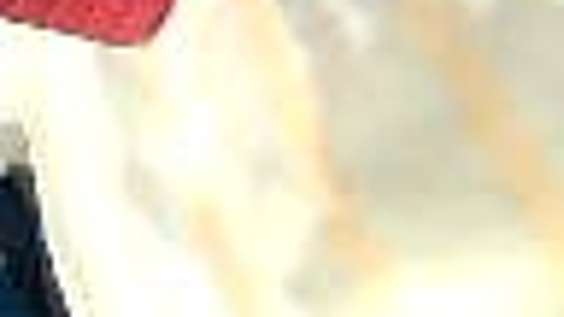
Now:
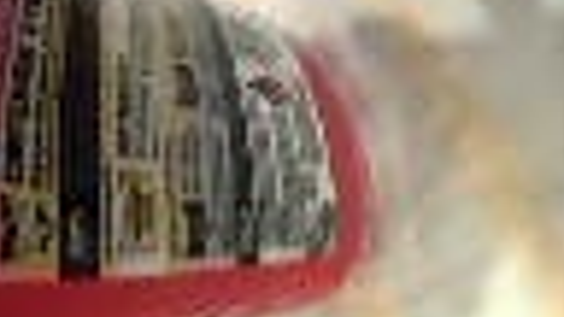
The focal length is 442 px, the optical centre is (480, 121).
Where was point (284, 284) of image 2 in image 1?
[94, 12]
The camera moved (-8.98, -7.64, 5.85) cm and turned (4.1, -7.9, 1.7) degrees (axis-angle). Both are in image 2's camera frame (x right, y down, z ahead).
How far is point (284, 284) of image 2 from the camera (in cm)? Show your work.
In image 1: (94, 12)
Lens distortion: too large to triangulate
Estimated depth: about 11.4 cm
